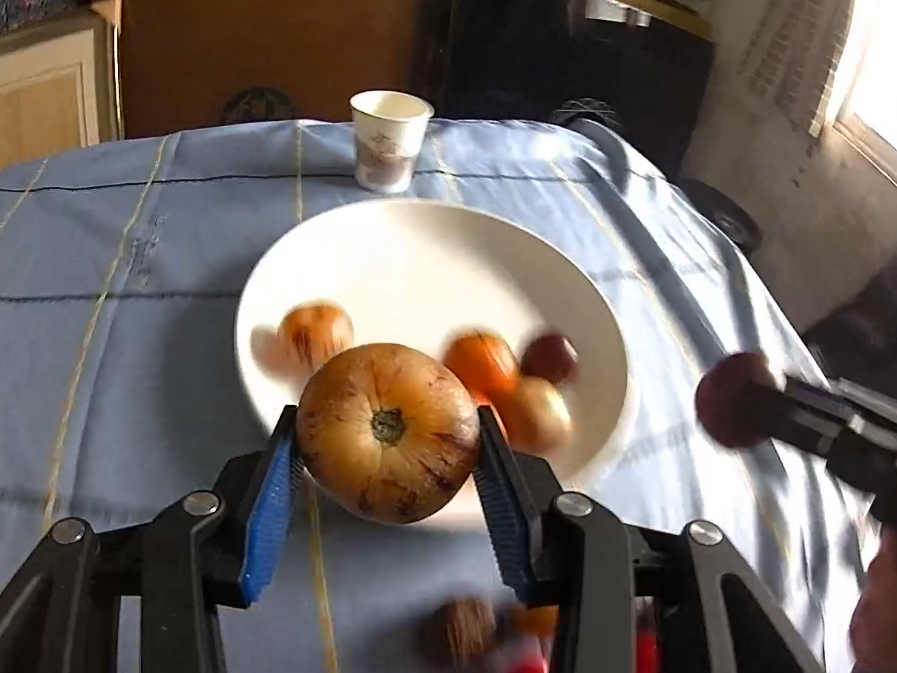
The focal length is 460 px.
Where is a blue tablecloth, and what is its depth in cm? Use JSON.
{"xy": [57, 292], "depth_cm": 30.0}
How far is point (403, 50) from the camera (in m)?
1.101
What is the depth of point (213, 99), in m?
1.069
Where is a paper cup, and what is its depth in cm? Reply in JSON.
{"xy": [390, 139], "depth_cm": 39.3}
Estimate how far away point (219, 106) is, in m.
1.089
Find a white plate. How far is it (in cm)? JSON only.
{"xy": [578, 292], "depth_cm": 32.9}
